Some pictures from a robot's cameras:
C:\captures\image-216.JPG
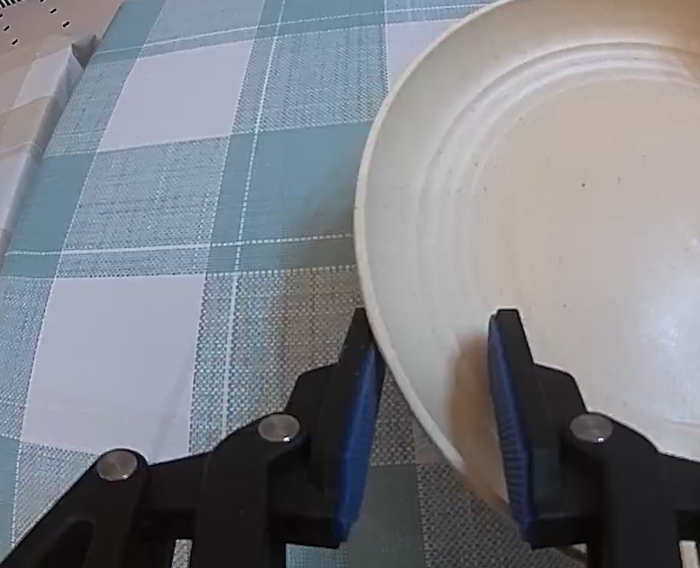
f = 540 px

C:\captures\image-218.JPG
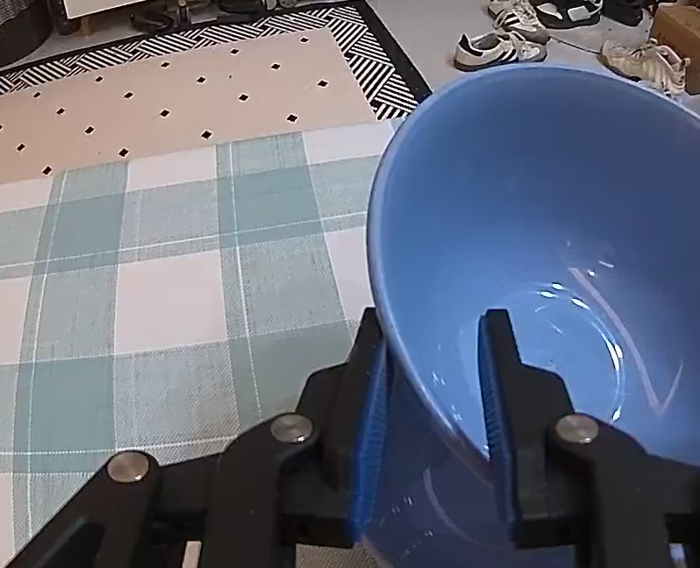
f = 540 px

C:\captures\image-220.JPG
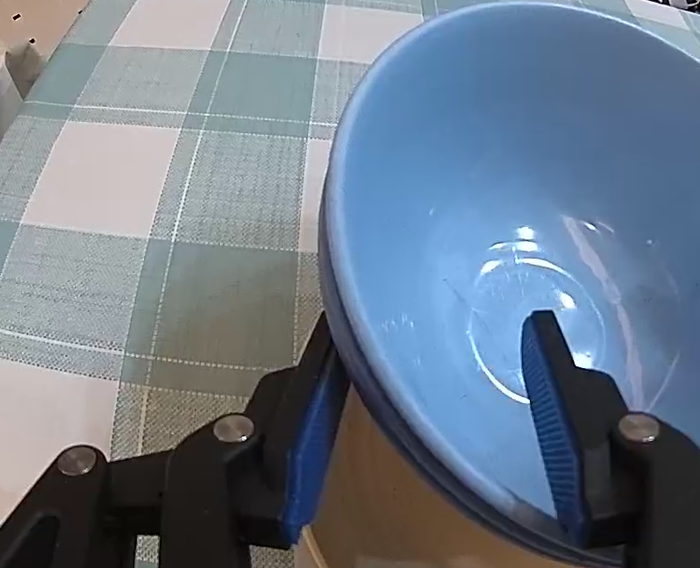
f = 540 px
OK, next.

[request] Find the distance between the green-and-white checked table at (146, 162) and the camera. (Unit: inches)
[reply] The range from the camera to the green-and-white checked table at (146, 162) is 12.9 inches.
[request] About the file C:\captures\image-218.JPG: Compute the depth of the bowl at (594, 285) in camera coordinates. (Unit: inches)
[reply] The camera is separated from the bowl at (594, 285) by 8.8 inches.
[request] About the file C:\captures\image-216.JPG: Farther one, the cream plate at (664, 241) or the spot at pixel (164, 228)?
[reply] Looking at the cream plate at (664, 241) and the spot at pixel (164, 228), the one further back is the spot at pixel (164, 228).
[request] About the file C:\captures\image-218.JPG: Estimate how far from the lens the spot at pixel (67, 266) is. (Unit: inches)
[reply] The camera depth at the spot at pixel (67, 266) is 17.3 inches.
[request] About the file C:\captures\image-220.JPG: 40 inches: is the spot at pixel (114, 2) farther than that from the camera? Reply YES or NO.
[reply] NO.
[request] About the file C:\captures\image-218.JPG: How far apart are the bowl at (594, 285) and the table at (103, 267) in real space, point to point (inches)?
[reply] The 3D distance between the bowl at (594, 285) and the table at (103, 267) comes to 15.5 inches.
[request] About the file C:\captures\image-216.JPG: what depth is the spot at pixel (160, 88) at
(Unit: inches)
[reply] From the look of it, the spot at pixel (160, 88) is 11.9 inches from the camera.
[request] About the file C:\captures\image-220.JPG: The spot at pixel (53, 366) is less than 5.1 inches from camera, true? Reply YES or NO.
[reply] NO.
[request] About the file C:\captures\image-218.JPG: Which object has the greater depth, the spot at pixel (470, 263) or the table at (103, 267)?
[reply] Of the spot at pixel (470, 263) and the table at (103, 267), the one farther from the camera is the table at (103, 267).
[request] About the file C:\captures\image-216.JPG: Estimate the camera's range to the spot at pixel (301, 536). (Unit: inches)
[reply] The range from the camera to the spot at pixel (301, 536) is 3.0 inches.
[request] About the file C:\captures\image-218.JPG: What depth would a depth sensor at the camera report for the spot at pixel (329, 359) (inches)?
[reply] The distance from the camera to the spot at pixel (329, 359) is 15.4 inches.
